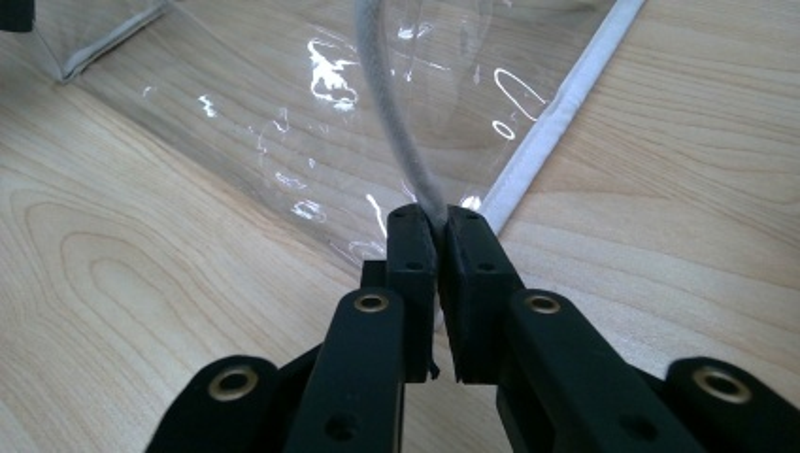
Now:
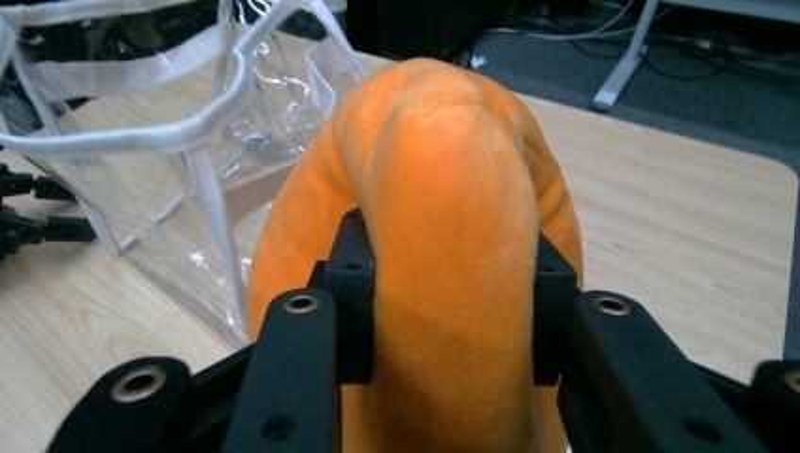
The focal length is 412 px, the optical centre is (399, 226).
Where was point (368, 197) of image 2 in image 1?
moved
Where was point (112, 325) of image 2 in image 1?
[36, 187]
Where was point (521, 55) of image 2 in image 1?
out of view
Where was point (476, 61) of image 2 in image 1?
out of view
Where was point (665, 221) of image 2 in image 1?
out of view
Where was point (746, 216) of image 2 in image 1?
out of view
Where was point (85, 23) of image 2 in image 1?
out of view
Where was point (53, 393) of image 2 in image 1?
out of view
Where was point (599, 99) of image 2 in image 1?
out of view
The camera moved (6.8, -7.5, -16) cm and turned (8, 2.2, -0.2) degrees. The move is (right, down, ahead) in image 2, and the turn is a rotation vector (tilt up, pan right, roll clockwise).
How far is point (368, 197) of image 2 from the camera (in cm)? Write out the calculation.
Match in image 1: it moved, so can't triangulate
Depth by eye ≈ 8.4 cm
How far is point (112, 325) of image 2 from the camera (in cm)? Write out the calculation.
Match in image 1: (36, 187)
Lens distortion: small
With the camera's turn undone = (36, 187) rotated by (-8, -2.2, 0.2) degrees = (8, 243)
Disparity in x = 8 − 112 = -104 px
Pixels from centre = 8 − 399 = -391 px
Depth = (focal length × move right − pixels from centre × move ahead) ÷ disparity = (412 × 6.8 − (-391) × (-16)) ÷ (-104) = (2801.6 − 6256) ÷ (-104) = -3454.4 ÷ (-104) = 33.2 cm
